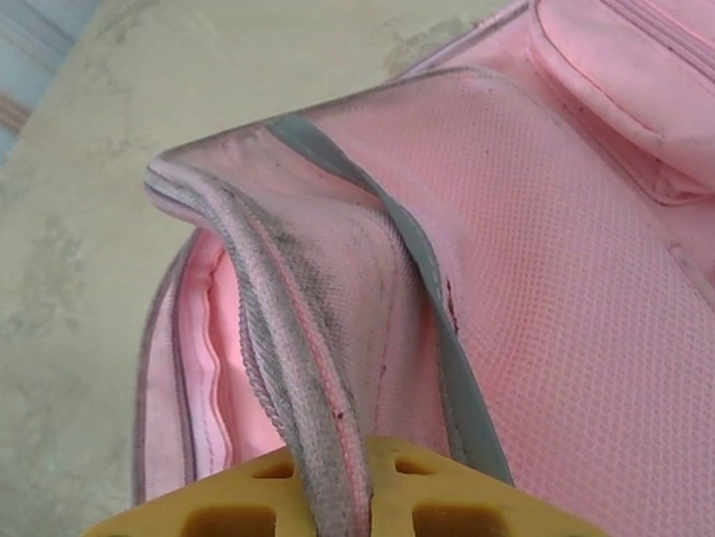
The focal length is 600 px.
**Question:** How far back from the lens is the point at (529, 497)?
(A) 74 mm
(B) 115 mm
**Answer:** A

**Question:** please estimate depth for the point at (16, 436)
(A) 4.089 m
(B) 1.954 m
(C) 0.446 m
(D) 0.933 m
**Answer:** C

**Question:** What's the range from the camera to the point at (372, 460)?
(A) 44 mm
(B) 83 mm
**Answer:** B

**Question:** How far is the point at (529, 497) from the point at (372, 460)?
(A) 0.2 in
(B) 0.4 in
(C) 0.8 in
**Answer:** C

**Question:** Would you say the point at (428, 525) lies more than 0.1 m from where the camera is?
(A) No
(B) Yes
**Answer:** A

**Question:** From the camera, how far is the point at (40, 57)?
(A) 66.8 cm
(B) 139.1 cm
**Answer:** A

